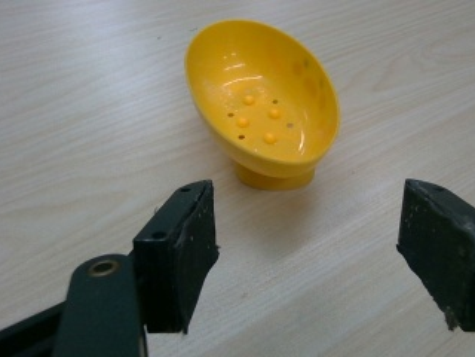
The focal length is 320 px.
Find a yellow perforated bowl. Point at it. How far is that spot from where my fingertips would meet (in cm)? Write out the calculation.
Where the fingertips would meet: at (309, 200), depth ≈ 11.4 cm
Yellow perforated bowl: at (259, 82), depth ≈ 21.8 cm
Forward = object depth − fingertip depth = 21.8 − 11.4 = 10.4 cm
Right of the fingertips ≈ -2.5 cm
Down from the fingertips ≈ -7.2 cm
Total distance = √(forward² + right² + down²) = √(10.4² + (-2.5)² + (-7.2)²) = 12.9 cm
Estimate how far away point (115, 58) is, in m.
0.270
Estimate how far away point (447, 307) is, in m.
0.077
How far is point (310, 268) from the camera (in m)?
0.175
